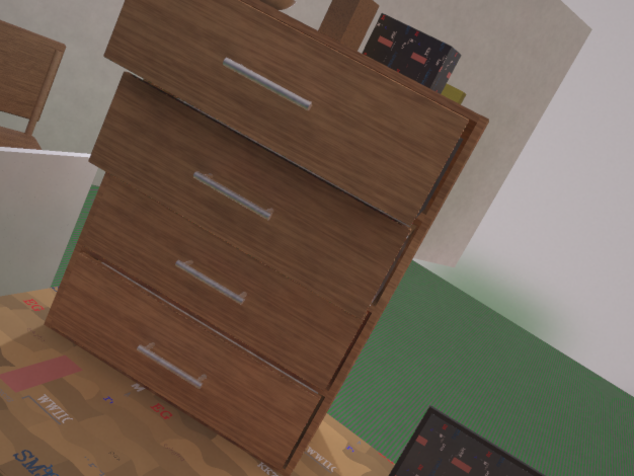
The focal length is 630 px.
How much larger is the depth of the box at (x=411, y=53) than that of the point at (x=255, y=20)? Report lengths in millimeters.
194 mm
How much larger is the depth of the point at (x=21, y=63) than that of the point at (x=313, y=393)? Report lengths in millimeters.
1377 mm
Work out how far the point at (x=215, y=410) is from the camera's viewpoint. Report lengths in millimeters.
1076 mm
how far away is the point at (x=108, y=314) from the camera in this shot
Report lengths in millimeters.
1102 mm
